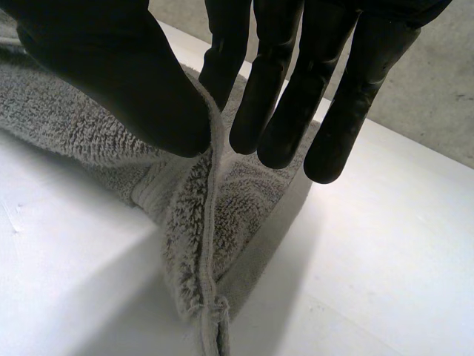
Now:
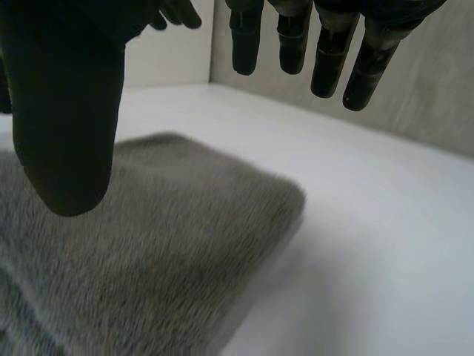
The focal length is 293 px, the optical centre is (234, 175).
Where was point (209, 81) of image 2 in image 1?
out of view
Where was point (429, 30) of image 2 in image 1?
out of view
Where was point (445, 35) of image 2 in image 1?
out of view
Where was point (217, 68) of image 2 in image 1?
out of view
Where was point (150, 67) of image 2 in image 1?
out of view
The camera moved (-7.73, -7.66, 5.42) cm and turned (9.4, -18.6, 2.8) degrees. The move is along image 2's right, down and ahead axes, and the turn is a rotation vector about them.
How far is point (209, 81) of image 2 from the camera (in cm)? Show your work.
Match in image 1: out of view, so can't triangulate
Depth by eye ≈ 92.8 cm
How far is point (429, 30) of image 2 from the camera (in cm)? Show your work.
Match in image 1: out of view, so can't triangulate
Depth by eye ≈ 51.3 cm
